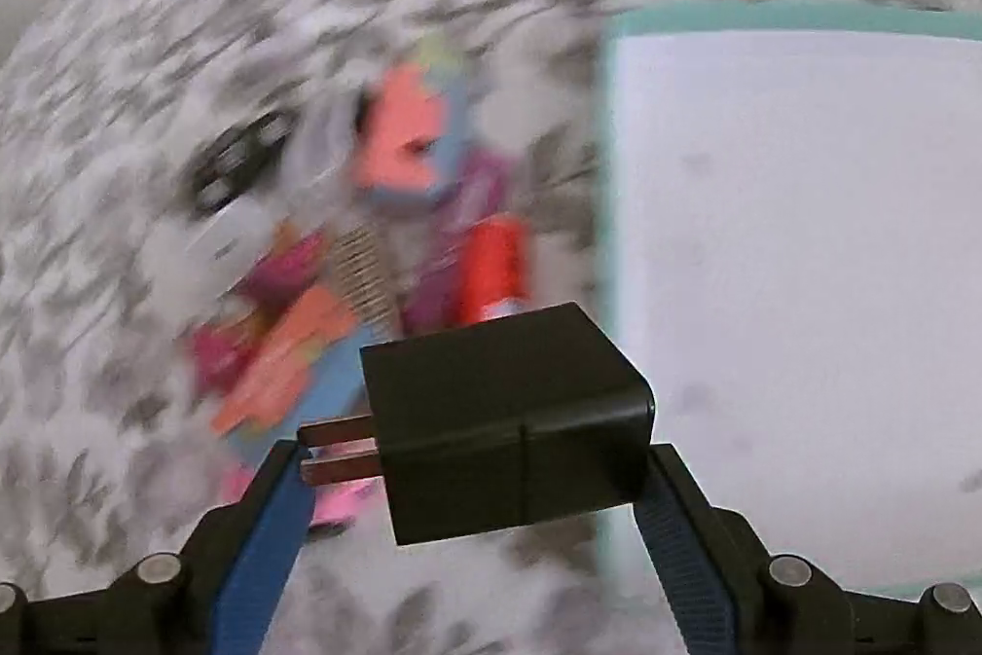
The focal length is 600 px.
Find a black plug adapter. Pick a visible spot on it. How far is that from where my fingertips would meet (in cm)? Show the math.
Where the fingertips would meet: pixel (471, 456), depth: about 12.9 cm
Black plug adapter: pixel (507, 420), depth: about 9.9 cm
Ahead = object depth - fingertip depth = 9.9 - 12.9 = -3.0 cm
Right of the fingertips: about 0.6 cm
Down from the fingertips: about -1.5 cm
Straight-line distance = sqrt(ahead^2 + right^2 + down^2) = sqrt((-3.0)^2 + 0.6^2 + (-1.5)^2) = 3.4 cm
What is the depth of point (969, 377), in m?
0.157
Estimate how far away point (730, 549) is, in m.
0.077
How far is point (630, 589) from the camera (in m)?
0.173
